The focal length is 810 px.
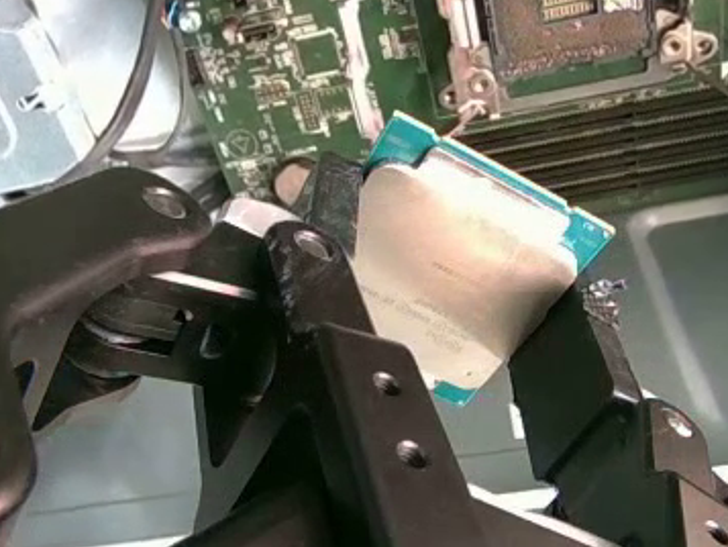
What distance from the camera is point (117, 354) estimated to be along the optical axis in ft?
0.355

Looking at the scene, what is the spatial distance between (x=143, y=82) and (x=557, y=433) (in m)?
0.189

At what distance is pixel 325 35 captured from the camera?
30.0 cm

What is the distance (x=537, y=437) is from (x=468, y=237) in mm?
36

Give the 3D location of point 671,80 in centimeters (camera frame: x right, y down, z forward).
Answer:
(11.5, -7.2, 29.9)

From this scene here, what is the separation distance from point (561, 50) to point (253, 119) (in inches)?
4.71

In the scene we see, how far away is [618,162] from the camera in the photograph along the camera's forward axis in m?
0.318

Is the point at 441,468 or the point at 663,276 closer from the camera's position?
the point at 441,468

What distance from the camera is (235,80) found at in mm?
311

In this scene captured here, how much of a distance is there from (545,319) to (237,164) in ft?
0.688

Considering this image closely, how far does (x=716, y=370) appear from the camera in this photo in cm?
25.2

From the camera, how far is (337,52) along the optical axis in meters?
0.303

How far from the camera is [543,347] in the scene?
5.64 inches

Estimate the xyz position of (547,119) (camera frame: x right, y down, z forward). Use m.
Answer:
(0.071, -0.059, 0.309)

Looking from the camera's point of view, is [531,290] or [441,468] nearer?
[441,468]

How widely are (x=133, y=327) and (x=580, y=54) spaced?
232 mm

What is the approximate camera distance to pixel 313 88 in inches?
12.25

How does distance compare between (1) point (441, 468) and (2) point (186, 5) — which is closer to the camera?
(1) point (441, 468)

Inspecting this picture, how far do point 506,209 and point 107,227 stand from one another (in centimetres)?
6.9

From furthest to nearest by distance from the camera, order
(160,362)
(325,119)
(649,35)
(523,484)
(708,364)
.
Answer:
(325,119) > (649,35) > (708,364) > (523,484) > (160,362)

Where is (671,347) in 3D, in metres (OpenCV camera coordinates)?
(0.103, 0.025, 0.264)

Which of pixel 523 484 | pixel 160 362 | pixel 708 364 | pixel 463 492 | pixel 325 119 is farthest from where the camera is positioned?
pixel 325 119

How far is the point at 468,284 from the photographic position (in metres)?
0.146
